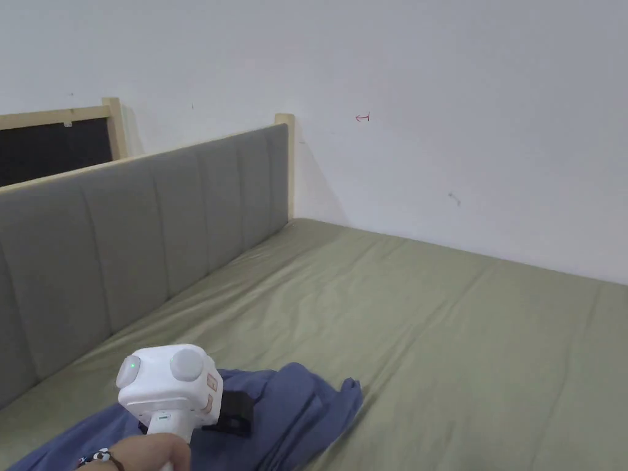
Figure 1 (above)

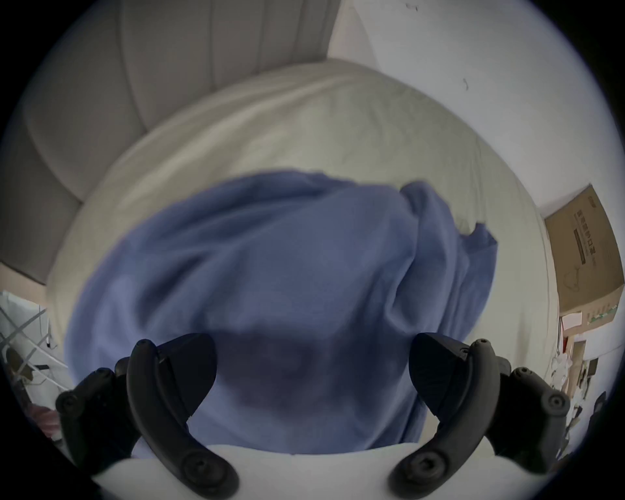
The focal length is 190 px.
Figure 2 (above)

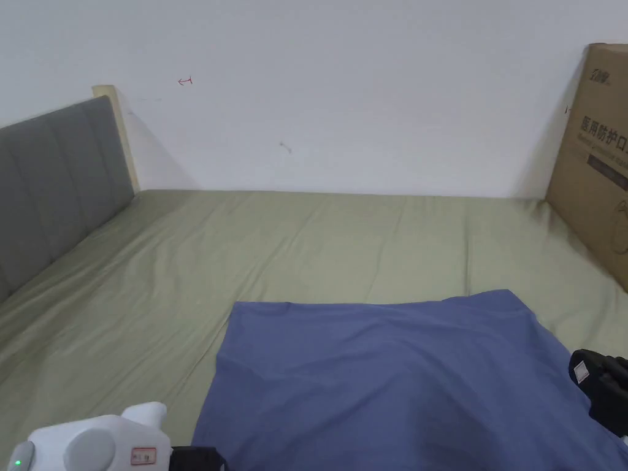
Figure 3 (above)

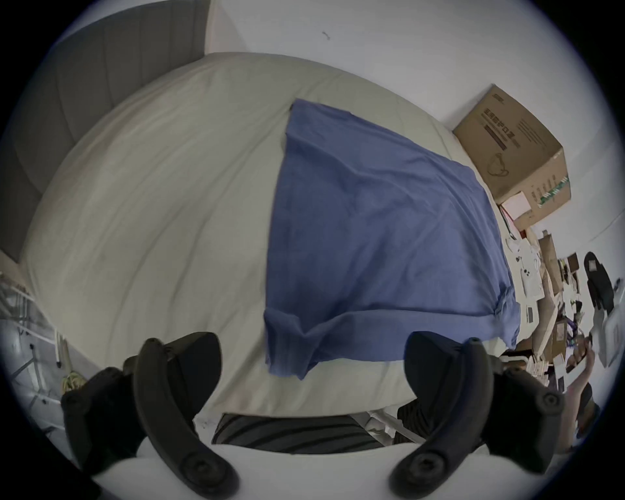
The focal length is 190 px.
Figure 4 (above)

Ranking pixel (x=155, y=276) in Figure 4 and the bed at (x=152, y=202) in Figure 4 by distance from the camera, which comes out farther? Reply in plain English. The bed at (x=152, y=202) in Figure 4.
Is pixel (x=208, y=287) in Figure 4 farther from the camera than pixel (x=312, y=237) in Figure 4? No
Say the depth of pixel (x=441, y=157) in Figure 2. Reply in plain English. 258 millimeters from the camera.
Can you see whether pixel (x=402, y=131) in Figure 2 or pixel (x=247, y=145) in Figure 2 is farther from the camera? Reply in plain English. Pixel (x=402, y=131) in Figure 2, I'd say.
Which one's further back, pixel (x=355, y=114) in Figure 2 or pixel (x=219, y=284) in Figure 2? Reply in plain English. Pixel (x=355, y=114) in Figure 2 is further away.
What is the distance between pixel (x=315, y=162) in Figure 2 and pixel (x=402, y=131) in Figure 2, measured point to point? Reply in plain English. Looks like 209 millimeters.
